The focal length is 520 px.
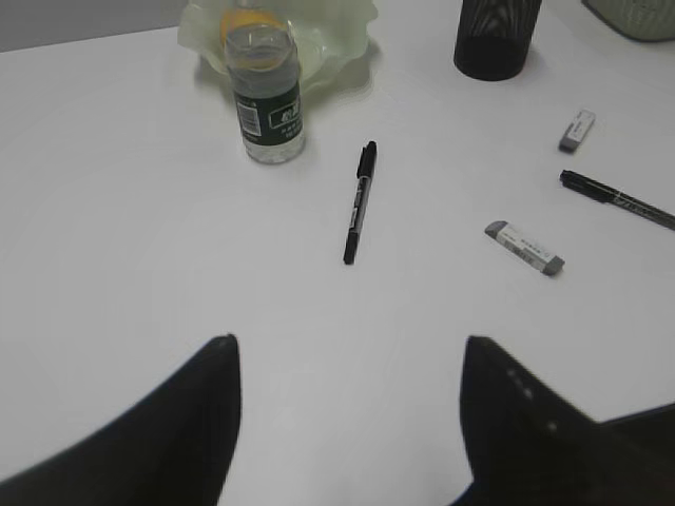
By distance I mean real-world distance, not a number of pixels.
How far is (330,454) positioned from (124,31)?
56.3cm

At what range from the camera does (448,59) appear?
1.931 ft

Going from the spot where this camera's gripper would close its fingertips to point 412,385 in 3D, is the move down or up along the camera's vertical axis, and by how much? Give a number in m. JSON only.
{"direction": "down", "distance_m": 0.068}

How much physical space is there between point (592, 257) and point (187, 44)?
1.426 ft

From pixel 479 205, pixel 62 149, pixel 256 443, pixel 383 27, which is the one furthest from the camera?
pixel 383 27

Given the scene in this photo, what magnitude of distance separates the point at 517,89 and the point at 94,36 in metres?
0.504

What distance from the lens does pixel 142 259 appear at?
0.431m

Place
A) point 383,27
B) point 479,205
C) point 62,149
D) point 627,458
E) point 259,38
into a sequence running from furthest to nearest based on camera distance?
point 383,27 → point 62,149 → point 479,205 → point 259,38 → point 627,458

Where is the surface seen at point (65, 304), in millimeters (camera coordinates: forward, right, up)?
(407, -211, -54)

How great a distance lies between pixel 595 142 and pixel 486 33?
153 millimetres

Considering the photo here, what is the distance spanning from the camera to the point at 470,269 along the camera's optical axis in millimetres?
413

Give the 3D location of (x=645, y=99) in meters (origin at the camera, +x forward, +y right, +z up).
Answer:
(0.534, 0.314, 0.137)

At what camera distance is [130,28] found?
64.4cm

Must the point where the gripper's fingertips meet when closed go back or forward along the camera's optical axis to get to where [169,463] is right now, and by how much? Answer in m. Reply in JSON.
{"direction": "back", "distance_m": 0.042}

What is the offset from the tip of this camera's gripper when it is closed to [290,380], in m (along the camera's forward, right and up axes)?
(0.242, -0.036, -0.066)

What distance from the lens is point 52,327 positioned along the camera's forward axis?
39.5 cm

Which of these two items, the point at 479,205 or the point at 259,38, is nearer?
the point at 259,38

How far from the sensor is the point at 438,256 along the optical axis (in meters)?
0.422

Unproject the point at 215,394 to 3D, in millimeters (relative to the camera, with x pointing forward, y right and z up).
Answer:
(100, -23, -31)

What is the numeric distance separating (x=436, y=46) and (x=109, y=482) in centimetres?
61.2

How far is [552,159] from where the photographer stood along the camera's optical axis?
48.5 centimetres

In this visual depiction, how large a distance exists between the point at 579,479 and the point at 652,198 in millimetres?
458

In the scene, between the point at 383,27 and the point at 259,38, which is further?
the point at 383,27

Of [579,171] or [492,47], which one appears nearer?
[579,171]

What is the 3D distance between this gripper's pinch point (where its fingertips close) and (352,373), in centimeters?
25.1

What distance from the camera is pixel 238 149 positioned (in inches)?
20.09

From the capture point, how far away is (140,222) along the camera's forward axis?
0.456 meters
